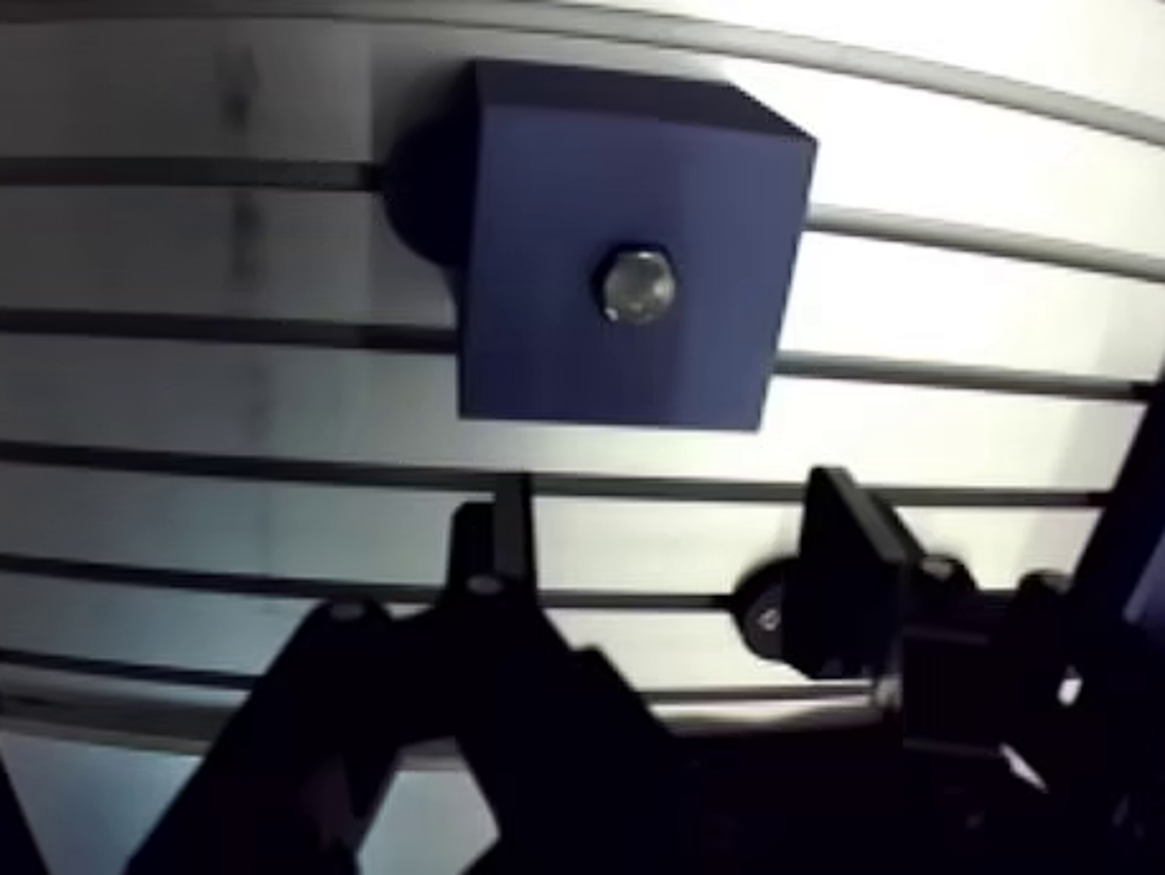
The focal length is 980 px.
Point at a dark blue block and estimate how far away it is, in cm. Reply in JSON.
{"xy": [624, 275], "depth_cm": 21.2}
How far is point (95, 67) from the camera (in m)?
0.25
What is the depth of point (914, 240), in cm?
29.3
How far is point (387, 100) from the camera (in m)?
0.26
